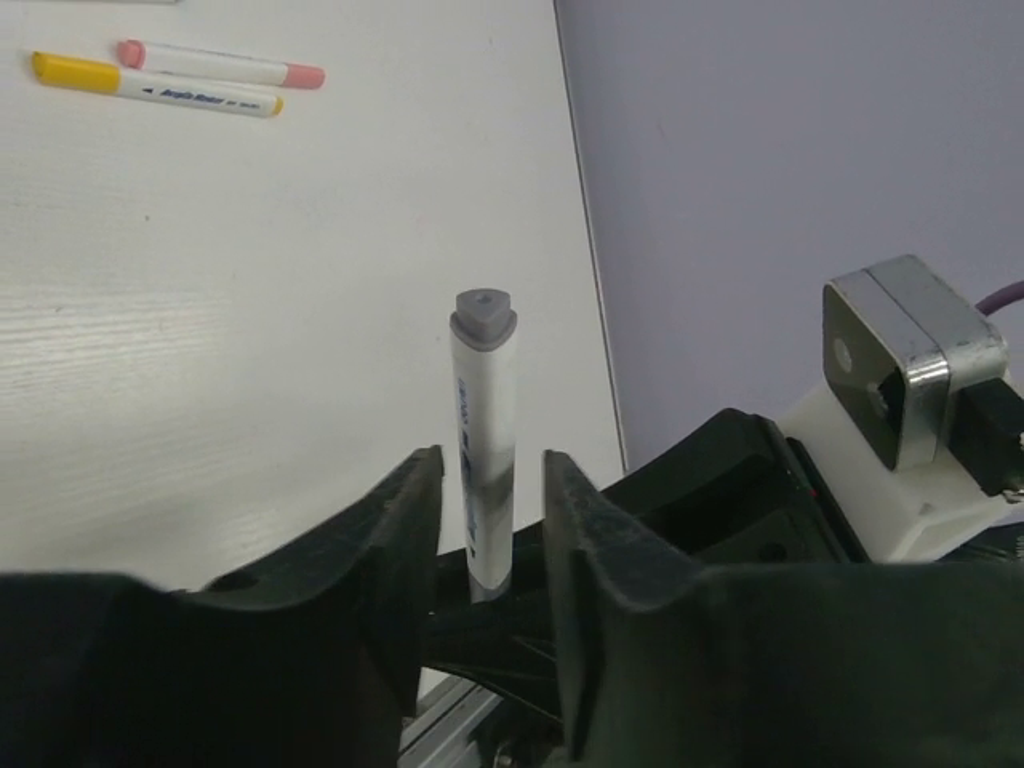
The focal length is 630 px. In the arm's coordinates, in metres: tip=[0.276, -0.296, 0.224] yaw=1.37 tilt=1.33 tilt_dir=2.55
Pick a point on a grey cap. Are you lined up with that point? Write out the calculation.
Grey cap: at (485, 320)
Going straight down, the gripper lands at: (83, 495)
Gap right in the picture ~ -0.032 m (measured in the arm's xy plane; from this camera angle, the point appears right of the landing spot)
Gap up in the picture ~ 0.021 m
Picture right, in the arm's axes = (cos(yaw), sin(yaw)) = (cos(1.37), sin(1.37)) = (0.199, 0.980)
Picture up, in the arm's axes = (-sin(yaw), cos(yaw)) = (-0.980, 0.199)
Move = gap right * picture right + gap up * picture up = -0.032 * (0.199, 0.980) + 0.021 * (-0.980, 0.199) = (-0.027, -0.027) m
Goal = tip + move = (0.276, -0.296) + (-0.027, -0.027) = (0.249, -0.323) m
Distance to move = sqrt((-0.027)**2 + (-0.027)**2) = 0.038 m
Lined up (within 0.02 m)? 0.038 >= 0.02, so no
